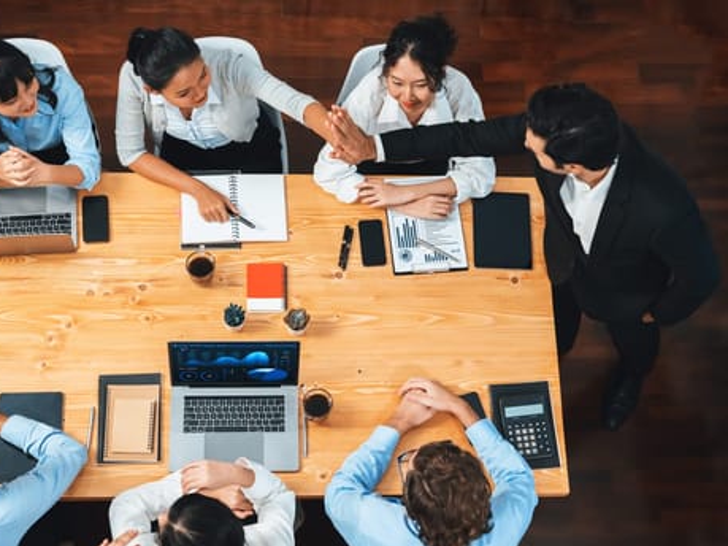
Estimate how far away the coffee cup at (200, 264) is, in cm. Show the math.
Edges: (200, 248), (200, 283)
Physical size parallel to the image plane ≈ 10.6 cm
Apparent size = 283 - 248 = 35 px
Focal length ≈ 830 px
Distance = focal length · physical size / apparent size = 830 · 10.6 / 35 = 251.4 cm
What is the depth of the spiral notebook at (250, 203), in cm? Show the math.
Edges: (180, 211), (286, 206)
Physical size parallel to the image plane ≈ 33.7 cm
Apparent size = √((286 - 180)² + (211 - 206)²) = 106 px
Distance = focal length · physical size / apparent size = 830 · 33.7 / 106 = 263.9 cm
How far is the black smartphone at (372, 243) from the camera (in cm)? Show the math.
Edges: (370, 219), (374, 266)
Physical size parallel to the image plane ≈ 14.7 cm
Apparent size = √((374 - 370)² + (266 - 219)²) = 47 px
Distance = focal length · physical size / apparent size = 830 · 14.7 / 47 = 259.6 cm
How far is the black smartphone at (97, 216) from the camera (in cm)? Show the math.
Edges: (95, 194), (96, 243)
Physical size parallel to the image plane ≈ 15.1 cm
Apparent size = √((96 - 95)² + (243 - 194)²) = 49 px
Distance = focal length · physical size / apparent size = 830 · 15.1 / 49 = 255.8 cm
